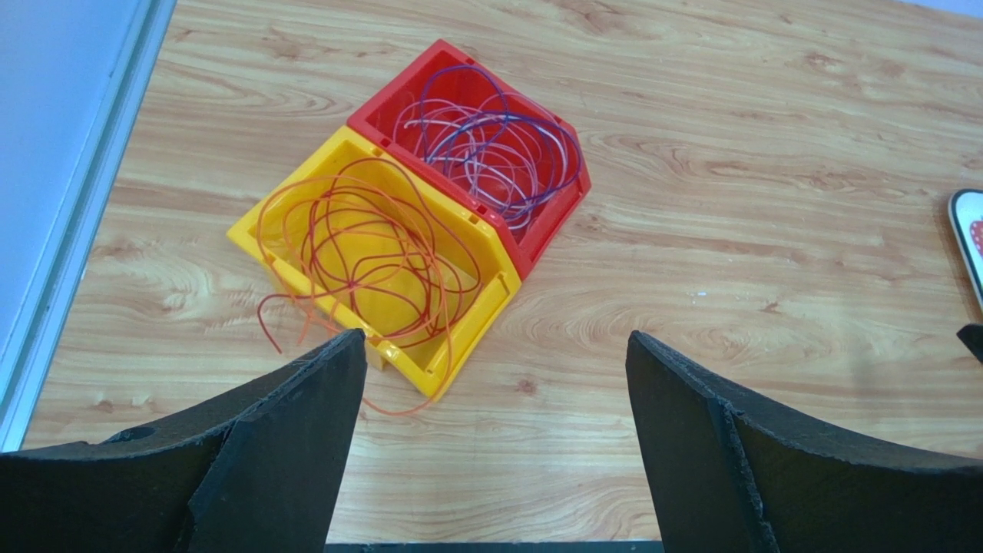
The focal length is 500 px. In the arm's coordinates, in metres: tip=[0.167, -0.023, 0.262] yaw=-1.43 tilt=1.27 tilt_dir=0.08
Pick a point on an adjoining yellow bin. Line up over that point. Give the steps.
Adjoining yellow bin: at (408, 362)
Going straight down, the gripper lands at: (433, 431)
Error right in the picture ~ -0.024 m
Error up in the picture ~ 0.037 m
Picture right, in the arm's axes = (cos(yaw), sin(yaw)) = (cos(-1.43), sin(-1.43)) = (0.140, -0.990)
Picture up, in the arm's axes = (-sin(yaw), cos(yaw)) = (0.990, 0.140)
Move = error right * picture right + error up * picture up = -0.024 * (0.140, -0.990) + 0.037 * (0.990, 0.140) = (0.033, 0.029) m
Target = tip + move = (0.167, -0.023) + (0.033, 0.029) = (0.200, 0.006) m
Distance to move = sqrt(0.033**2 + 0.029**2) = 0.044 m
Lined up already (within 0.02 m)? 0.044 >= 0.02, so no
